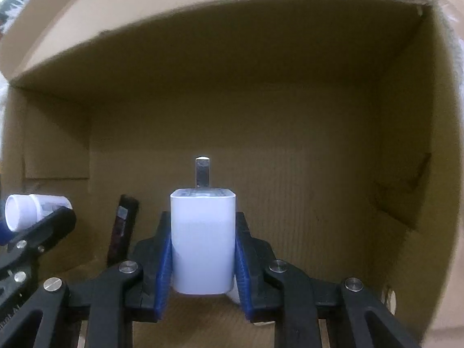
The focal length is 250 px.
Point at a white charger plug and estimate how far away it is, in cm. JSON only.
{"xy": [203, 241], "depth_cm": 9.5}
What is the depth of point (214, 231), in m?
0.096
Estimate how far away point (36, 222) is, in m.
0.129
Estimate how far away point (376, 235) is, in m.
0.142
